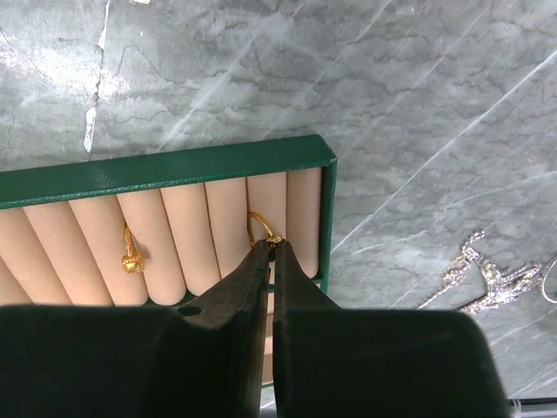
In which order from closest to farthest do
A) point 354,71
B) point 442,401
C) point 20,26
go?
1. point 442,401
2. point 20,26
3. point 354,71

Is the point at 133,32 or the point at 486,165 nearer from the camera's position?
the point at 133,32

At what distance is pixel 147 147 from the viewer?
0.136 m

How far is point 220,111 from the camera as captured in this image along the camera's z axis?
13.5 cm

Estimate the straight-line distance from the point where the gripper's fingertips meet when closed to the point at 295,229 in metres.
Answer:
0.014

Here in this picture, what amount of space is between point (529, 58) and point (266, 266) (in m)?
0.149

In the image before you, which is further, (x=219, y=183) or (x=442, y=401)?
(x=219, y=183)

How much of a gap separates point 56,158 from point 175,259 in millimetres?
62

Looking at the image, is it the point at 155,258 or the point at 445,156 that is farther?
the point at 445,156

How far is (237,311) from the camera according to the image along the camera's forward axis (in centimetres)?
7.5

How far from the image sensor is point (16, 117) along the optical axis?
4.71 inches

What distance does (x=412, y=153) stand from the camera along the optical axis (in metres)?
0.167

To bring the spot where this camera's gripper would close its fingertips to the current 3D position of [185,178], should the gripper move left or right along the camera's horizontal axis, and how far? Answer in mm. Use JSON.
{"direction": "left", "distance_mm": 31}

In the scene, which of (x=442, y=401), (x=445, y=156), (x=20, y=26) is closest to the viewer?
(x=442, y=401)

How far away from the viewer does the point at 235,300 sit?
83 mm

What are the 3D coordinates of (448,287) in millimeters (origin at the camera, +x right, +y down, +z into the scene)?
(113, 56, 234)

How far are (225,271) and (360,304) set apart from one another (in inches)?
4.22

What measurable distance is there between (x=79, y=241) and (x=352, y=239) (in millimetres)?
132

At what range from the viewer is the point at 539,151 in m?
0.184

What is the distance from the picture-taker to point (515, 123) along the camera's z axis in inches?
6.69

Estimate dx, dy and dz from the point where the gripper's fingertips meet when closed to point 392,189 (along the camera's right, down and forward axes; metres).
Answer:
(0.061, -0.028, 0.027)

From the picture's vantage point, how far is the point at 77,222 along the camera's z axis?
5.40 inches

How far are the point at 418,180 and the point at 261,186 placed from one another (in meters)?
0.087

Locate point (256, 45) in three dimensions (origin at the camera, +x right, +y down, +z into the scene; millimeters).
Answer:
(-10, -59, 124)

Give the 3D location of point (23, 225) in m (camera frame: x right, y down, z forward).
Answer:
(-0.102, 0.007, 0.131)

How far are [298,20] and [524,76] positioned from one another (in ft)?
0.364

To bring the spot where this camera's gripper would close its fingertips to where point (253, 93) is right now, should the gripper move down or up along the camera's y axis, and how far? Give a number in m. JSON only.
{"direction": "up", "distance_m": 0.063}
